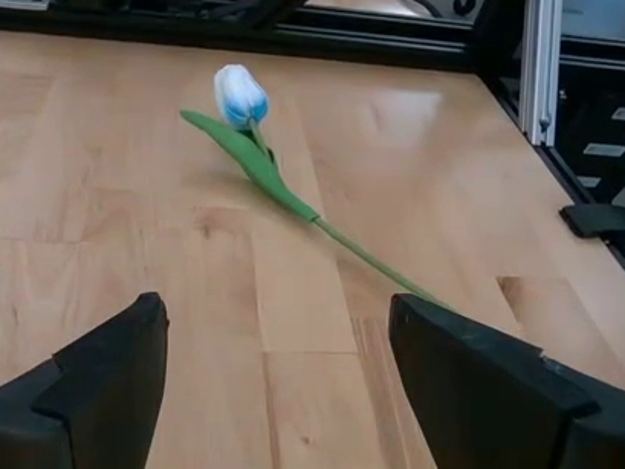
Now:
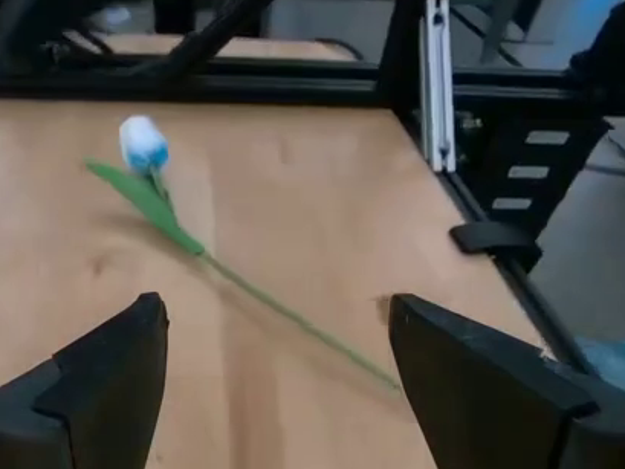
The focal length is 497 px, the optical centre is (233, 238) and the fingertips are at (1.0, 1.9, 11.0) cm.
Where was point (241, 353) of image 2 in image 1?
[370, 328]
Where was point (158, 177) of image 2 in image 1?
[258, 134]
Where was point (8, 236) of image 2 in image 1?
[104, 188]
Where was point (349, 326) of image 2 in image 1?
[474, 305]
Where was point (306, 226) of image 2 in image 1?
[414, 196]
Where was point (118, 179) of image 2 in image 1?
[220, 134]
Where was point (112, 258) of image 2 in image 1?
[219, 220]
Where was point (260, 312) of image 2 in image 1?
[382, 285]
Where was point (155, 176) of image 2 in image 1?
[255, 132]
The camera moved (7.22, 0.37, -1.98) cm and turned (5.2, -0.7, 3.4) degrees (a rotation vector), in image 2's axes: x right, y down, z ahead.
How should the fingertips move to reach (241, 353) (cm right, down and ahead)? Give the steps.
In image 1: (370, 328)
Lens distortion: small
Without the rotation = (370, 328) rotated by (-5.2, 0.7, -3.4) degrees = (386, 367)
Shift in x = 386 - 241 = 145 px
Pixels from centre = 386 - 233 = 153 px
Depth = (focal length × move right - pixels from centre × move ahead) / shift = (497 × 7.22 - 153 × (-1.98)) / 145 = (3588.34 - (-302.94)) / 145 = 3891.28 / 145 = 26.8 cm
Right of the camera = (x - centre x) × depth / focal length = (241 - 233) × 26.8 / 497 = 0.4 cm
Down from the camera = (y - centre y) × depth / focal length = (353 - 238) × 26.8 / 497 = 6.2 cm
Offset = (right, down, depth) - fingertips = (0.4, 6.2, 26.8) - (1.0, 1.9, 11.0) = (-0.6, 4.3, 15.8) cm
Between the fingers? no
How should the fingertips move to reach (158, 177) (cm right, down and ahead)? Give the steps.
In image 1: (258, 134)
Lens distortion: small
Without the rotation = (258, 134) rotated by (-5.2, 0.7, -3.4) degrees = (259, 179)
Shift in x = 259 - 158 = 101 px
Pixels from centre = 259 - 233 = 26 px
Depth = (focal length × move right - pixels from centre × move ahead) / shift = (497 × 7.22 - 26 × (-1.98)) / 101 = (3588.34 - (-51.48)) / 101 = 3639.82 / 101 = 36.0 cm
Right of the camera = (x - centre x) × depth / focal length = (158 - 233) × 36.0 / 497 = -5.4 cm
Down from the camera = (y - centre y) × depth / focal length = (177 - 238) × 36.0 / 497 = -4.4 cm
Offset = (right, down, depth) - fingertips = (-5.4, -4.4, 36.0) - (1.0, 1.9, 11.0) = (-6.4, -6.3, 25.0) cm
Between the fingers? no
